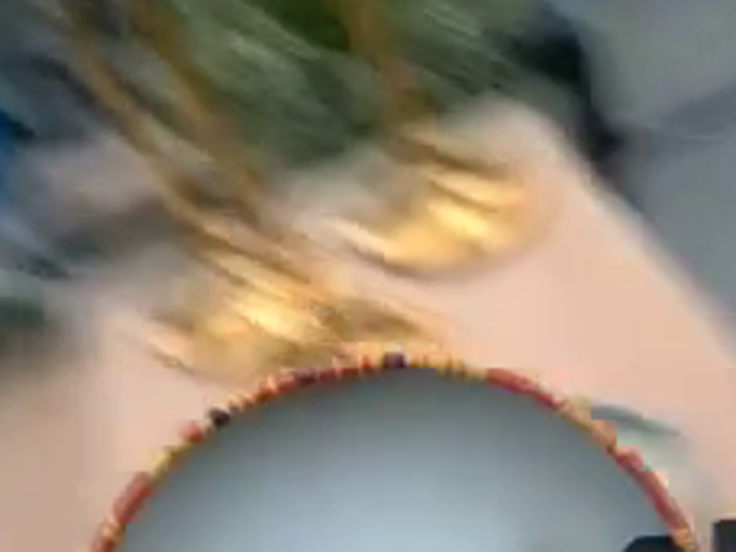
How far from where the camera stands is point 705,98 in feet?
7.10

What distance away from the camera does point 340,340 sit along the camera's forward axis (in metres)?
0.35

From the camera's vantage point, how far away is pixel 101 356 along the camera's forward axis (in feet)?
1.34

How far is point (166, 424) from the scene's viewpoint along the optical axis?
36.7cm

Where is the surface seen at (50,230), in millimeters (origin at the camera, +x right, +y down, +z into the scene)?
(-207, -27, 769)

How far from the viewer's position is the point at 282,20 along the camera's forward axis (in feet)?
1.64

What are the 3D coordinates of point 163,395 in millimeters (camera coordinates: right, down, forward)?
(-68, 42, 380)

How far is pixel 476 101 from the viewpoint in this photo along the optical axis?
20.04 inches

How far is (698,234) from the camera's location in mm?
1837

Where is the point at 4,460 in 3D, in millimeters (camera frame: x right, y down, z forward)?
(-200, 107, 637)

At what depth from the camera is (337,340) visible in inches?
13.99

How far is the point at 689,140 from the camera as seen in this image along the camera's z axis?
6.805 ft
